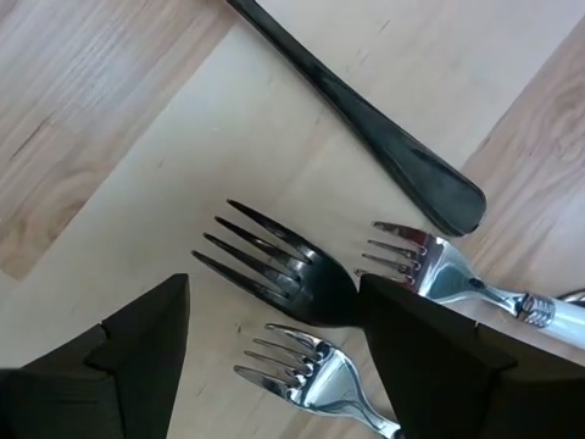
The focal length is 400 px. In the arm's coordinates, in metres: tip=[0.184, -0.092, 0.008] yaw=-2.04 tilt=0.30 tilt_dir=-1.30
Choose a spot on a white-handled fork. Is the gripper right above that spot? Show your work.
White-handled fork: at (491, 299)
Where the gripper would land: (269, 285)
Gap right in the image ≈ 0.084 m
Gap up in the image ≈ -0.013 m
Image right, in the arm's axes = (cos(yaw), sin(yaw)) = (cos(-2.04), sin(-2.04)) = (-0.452, -0.892)
Image up, in the arm's axes = (-sin(yaw), cos(yaw)) = (0.892, -0.452)
Move = gap right × image right + gap up × image up = 0.084 × (-0.452, -0.892) + (-0.013) × (0.892, -0.452) = (-0.050, -0.069) m
Goal = tip + move = (0.184, -0.092) + (-0.050, -0.069) = (0.134, -0.161) m
Distance to move = √((-0.050)² + (-0.069)²) = 0.085 m
Lined up (within 0.02 m)? 0.085 ≥ 0.02, so no
